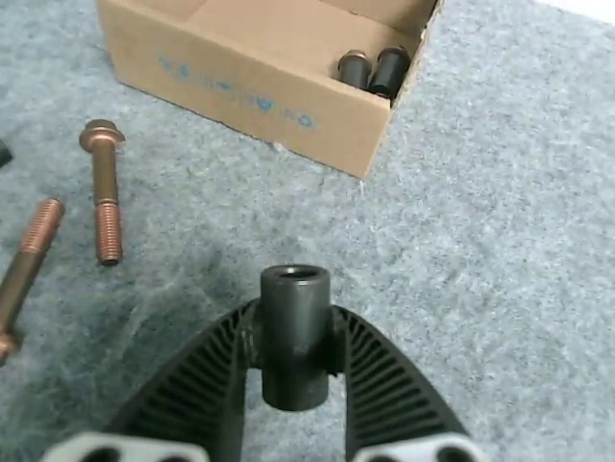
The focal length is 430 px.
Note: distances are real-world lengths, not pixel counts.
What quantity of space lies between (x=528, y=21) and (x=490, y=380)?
0.302 meters

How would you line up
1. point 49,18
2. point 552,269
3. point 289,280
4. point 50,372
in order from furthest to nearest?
point 49,18 > point 552,269 > point 50,372 > point 289,280

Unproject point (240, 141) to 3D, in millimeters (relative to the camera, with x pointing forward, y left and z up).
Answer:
(236, 43, 49)

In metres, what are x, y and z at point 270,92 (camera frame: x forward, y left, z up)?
(0.208, 0.023, 0.067)

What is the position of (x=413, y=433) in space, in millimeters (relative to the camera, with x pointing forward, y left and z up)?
(80, -17, -37)

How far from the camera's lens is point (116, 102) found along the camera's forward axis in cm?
23.8

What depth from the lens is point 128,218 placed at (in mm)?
201

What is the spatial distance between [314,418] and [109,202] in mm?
129

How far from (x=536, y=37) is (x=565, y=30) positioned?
3.5 cm

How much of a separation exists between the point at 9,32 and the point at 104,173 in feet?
0.450

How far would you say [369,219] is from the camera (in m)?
0.221

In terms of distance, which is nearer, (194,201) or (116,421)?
(116,421)

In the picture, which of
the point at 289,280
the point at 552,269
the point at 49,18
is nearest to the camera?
the point at 289,280

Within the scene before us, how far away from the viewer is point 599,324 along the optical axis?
0.679 feet

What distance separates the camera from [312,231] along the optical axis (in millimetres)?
212

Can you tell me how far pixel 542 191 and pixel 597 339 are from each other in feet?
0.286

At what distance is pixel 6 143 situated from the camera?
0.698 ft

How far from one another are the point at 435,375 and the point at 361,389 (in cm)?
10.1

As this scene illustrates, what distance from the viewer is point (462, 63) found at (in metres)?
0.307

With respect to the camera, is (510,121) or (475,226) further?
(510,121)

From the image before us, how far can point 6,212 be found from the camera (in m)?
0.193

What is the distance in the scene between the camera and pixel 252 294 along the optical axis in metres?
0.189

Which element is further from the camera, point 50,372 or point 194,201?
point 194,201
